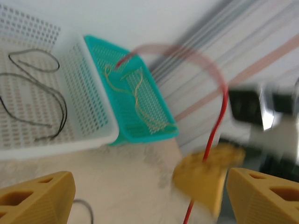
The white basket at x=88, y=109 is positioned to the gripper's left.
The depth of the white basket at x=88, y=109 is 44.1 centimeters.
